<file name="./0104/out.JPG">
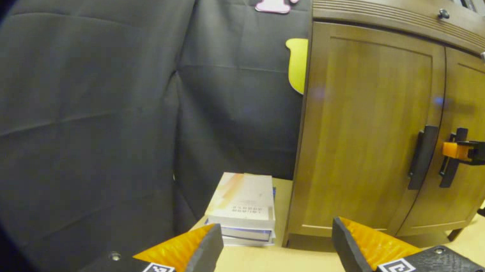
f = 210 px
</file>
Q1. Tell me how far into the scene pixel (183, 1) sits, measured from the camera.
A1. 83.0 cm.

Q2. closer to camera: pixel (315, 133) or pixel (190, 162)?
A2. Pixel (315, 133).

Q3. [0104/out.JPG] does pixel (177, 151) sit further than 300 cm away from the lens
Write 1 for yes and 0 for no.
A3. 0

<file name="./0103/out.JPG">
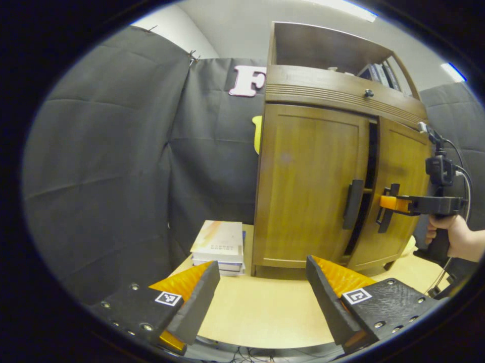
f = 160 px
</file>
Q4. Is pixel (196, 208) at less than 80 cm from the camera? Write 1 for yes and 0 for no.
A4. 0

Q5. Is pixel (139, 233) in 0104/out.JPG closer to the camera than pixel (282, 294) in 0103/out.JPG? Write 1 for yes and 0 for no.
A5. 0

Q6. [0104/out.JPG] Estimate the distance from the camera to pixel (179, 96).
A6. 103.5 cm.

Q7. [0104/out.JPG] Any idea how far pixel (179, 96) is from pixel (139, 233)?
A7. 86.8 cm.

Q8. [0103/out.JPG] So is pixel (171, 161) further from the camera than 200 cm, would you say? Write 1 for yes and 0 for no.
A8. 0

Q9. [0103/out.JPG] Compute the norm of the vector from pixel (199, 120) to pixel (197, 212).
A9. 69.2 cm.

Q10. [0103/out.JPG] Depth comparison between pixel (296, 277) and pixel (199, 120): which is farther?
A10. Pixel (199, 120).

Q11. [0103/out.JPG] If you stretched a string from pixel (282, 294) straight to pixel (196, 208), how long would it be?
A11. 82.0 cm.

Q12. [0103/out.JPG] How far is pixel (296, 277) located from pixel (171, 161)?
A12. 101.3 cm.

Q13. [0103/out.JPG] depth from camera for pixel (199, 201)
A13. 104.3 cm.

